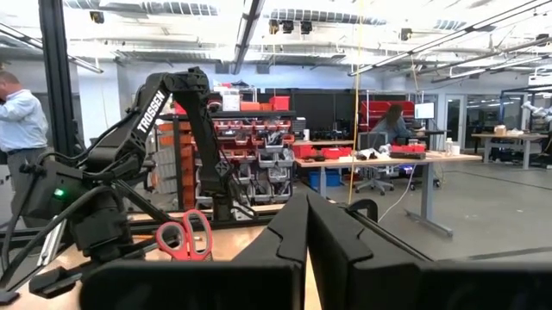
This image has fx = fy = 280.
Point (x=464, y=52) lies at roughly 4.8 metres from the camera.
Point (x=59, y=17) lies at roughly 0.6 metres from the camera.
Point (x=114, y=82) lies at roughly 4.7 metres from the camera.
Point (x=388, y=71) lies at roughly 5.1 metres from the camera.
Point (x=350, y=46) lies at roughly 4.7 metres from the camera.
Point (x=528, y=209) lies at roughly 3.2 metres from the camera.
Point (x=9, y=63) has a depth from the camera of 4.0 metres.
